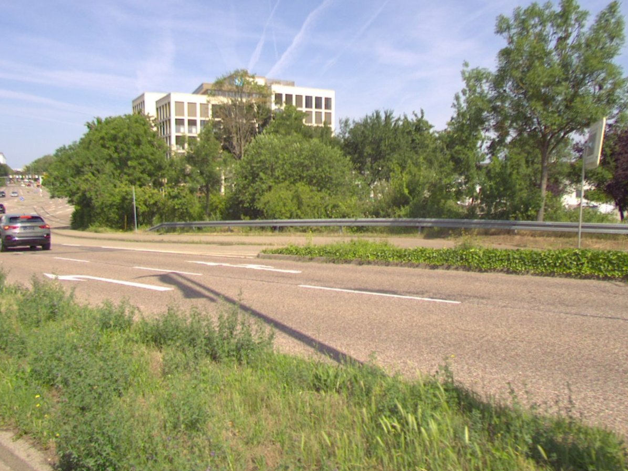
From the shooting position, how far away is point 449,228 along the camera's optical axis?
2030 centimetres

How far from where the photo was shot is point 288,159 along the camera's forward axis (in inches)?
1341

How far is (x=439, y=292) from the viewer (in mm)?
8653

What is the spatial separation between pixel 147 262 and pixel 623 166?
33.0 metres

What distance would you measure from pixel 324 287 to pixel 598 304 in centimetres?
446

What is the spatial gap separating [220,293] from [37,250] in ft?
46.7

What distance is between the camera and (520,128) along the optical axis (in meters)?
18.6

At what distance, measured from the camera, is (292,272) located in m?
12.3

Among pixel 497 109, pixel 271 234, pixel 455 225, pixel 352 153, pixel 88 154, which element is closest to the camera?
pixel 497 109

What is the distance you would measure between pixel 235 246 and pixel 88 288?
12969mm

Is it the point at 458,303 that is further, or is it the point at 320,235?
the point at 320,235

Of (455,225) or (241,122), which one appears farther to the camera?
(241,122)

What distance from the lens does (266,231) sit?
28.6m

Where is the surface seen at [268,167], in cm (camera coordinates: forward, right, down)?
(3509, -309, -448)

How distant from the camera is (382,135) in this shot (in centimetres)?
4118

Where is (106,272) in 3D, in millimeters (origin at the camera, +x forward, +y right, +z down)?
(13619, -5372, 931)

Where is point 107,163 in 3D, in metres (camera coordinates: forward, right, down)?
(58.91, -23.32, -7.91)

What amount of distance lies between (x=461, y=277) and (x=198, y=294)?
519 cm

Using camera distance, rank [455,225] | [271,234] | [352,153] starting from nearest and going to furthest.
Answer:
[455,225] → [271,234] → [352,153]

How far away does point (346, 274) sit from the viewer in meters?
11.7

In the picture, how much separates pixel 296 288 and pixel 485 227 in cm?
1165

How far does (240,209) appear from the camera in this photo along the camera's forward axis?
38.2 meters

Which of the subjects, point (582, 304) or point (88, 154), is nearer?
point (582, 304)
